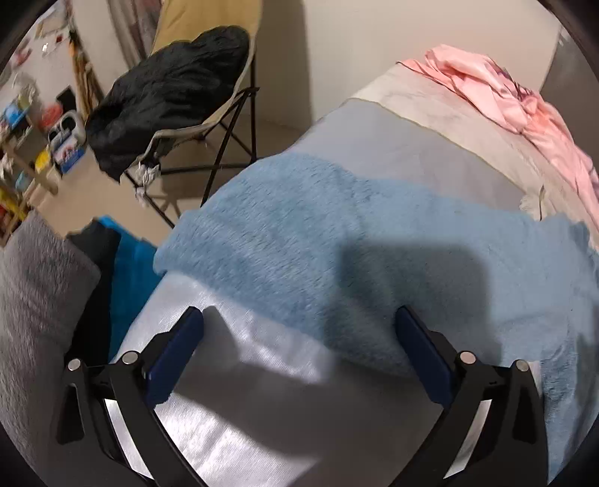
> what depth is the surface at (114, 261) at
A) 32.6 centimetres
B) 18.2 centimetres
B)
> What distance is the surface at (188, 235) from the camera at?
A) 18.5 centimetres
B) 12.8 centimetres
B)
> Tell me the distance between the surface at (337, 74) and the surface at (366, 235).
A) 331.0 centimetres
B) 40.0 centimetres
C) 163.6 centimetres
D) 80.8 centimetres
D)
